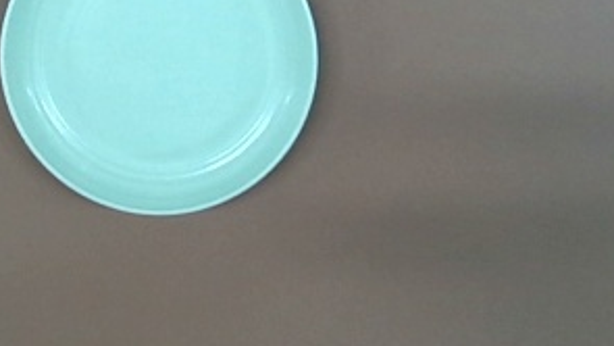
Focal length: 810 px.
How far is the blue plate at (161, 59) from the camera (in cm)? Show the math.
Real size: about 19.8 cm
Opposite edges: (1, 57), (317, 57)
Size in pixels = 317 - 1 = 316 px
Depth = focal length * real size / size in pixels = 810 * 19.8 / 316 = 50.8 cm
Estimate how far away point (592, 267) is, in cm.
55.4
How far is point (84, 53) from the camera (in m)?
0.522
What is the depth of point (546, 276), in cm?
55.6
